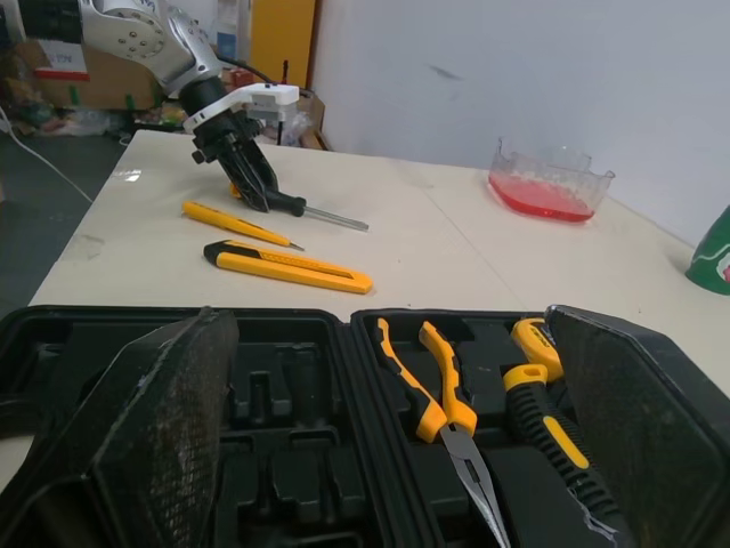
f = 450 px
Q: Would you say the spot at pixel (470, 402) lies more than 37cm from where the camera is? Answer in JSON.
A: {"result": false}
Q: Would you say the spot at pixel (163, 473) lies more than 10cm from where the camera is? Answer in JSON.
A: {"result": false}
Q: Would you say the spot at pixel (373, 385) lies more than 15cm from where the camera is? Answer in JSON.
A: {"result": true}
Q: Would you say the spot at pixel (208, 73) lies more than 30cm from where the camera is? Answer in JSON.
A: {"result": true}
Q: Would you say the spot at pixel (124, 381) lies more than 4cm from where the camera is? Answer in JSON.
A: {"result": true}
